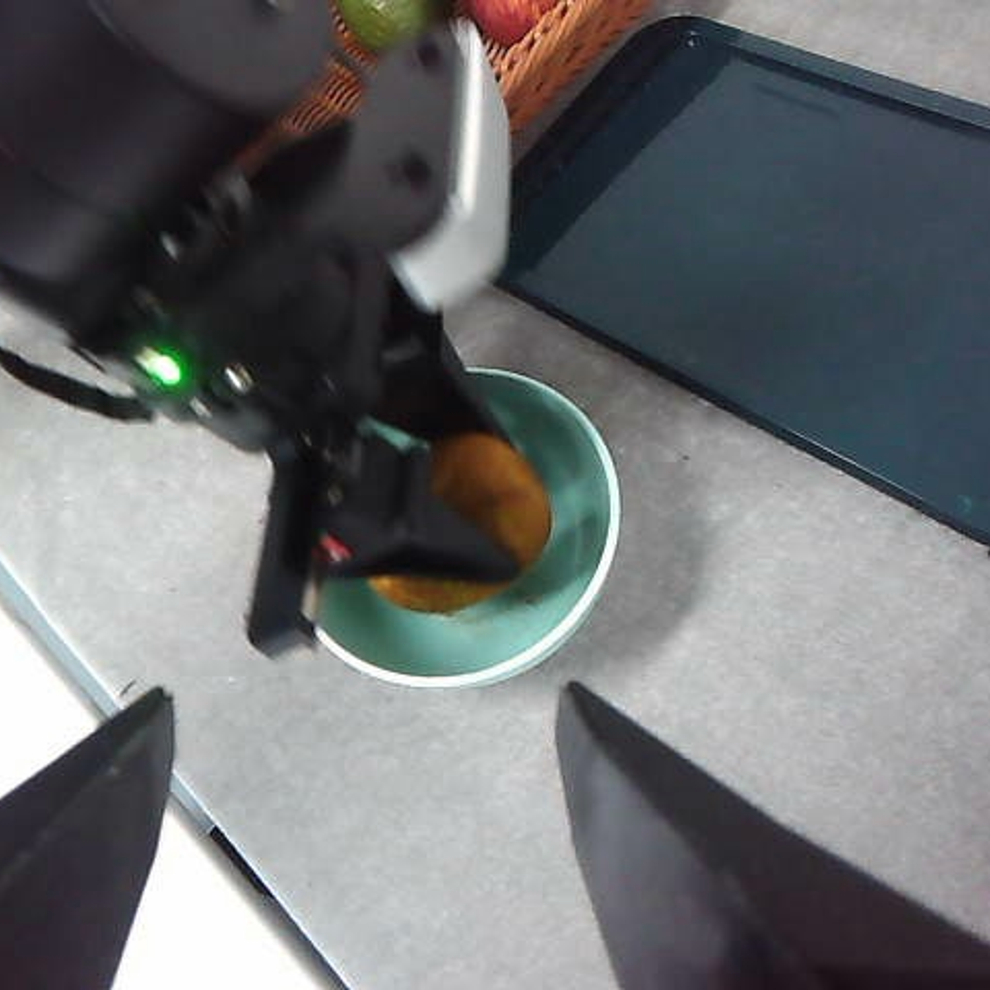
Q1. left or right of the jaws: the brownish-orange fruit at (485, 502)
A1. Right

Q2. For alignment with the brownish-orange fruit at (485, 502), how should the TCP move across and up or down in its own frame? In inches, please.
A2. 1.6 inches to the right, 1.5 inches down

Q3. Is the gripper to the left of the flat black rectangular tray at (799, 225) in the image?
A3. Yes

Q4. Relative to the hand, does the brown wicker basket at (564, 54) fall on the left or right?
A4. Right

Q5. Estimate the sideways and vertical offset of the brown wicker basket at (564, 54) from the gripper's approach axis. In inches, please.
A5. 3.6 inches to the right, 4.1 inches up

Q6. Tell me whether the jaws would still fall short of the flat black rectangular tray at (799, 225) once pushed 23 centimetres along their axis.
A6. Yes

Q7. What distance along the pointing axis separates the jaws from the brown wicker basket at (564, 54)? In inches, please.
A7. About 14.2 inches

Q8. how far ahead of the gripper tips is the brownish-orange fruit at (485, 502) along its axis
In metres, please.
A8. About 0.172 metres

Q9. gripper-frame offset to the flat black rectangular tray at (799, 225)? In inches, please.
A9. 7.1 inches to the right, 1.4 inches up, 11.6 inches forward

